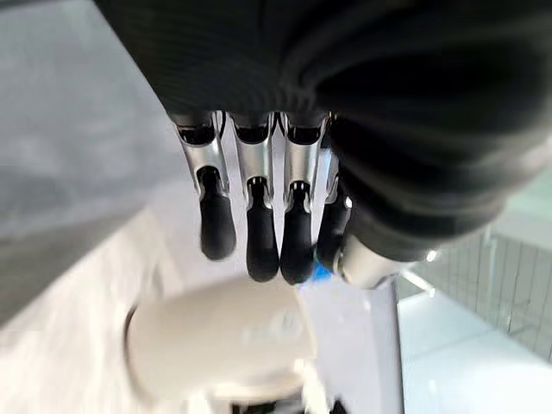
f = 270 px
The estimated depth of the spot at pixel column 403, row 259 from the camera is 81 mm.
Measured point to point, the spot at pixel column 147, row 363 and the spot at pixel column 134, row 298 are 54 mm apart.
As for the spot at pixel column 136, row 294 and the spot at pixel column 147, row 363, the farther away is the spot at pixel column 136, row 294.
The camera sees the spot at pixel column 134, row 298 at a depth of 213 mm.
